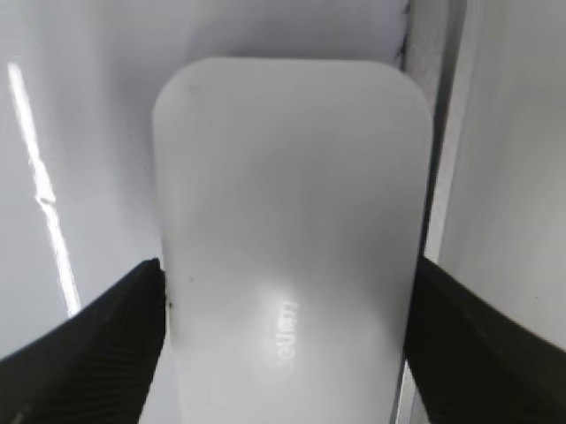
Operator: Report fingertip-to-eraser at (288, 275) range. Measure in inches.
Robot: 0.7 inches.
